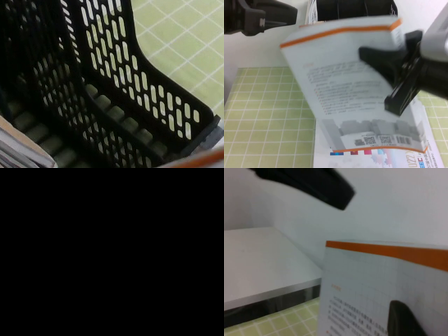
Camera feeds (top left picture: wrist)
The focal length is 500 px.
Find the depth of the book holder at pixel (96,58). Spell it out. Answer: Sixty-one centimetres
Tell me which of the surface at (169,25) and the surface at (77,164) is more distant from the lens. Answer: The surface at (169,25)
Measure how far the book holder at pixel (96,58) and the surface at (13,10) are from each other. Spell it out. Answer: Fourteen centimetres
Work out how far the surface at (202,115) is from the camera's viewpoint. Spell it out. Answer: Fifty-four centimetres
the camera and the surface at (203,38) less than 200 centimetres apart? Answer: Yes
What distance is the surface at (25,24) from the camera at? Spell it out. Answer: Fifty-one centimetres
